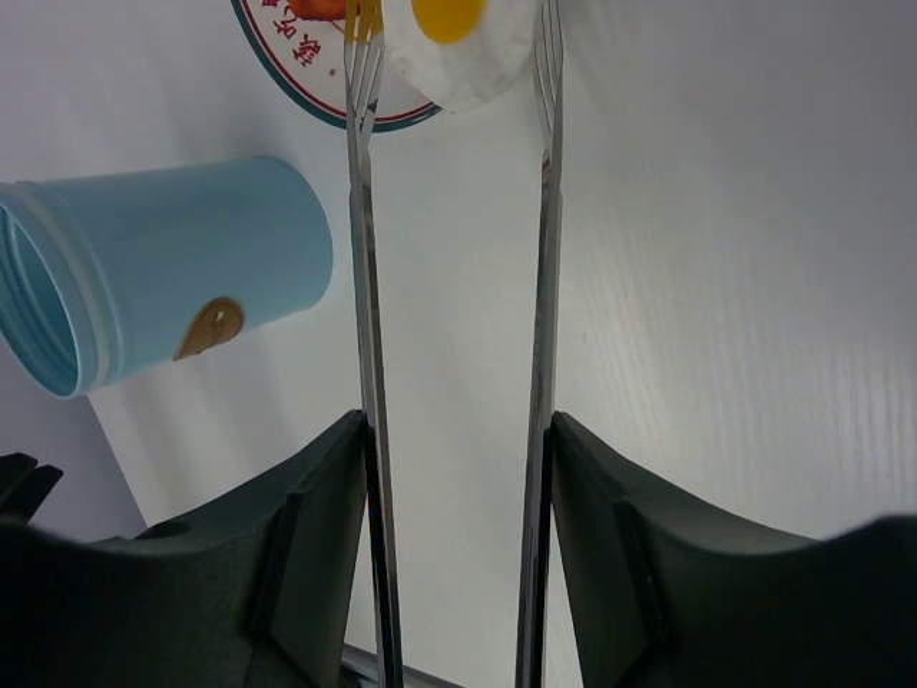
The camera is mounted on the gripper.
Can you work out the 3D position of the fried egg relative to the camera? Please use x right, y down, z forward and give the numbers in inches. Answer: (-0.1, -4.9, 9.1)
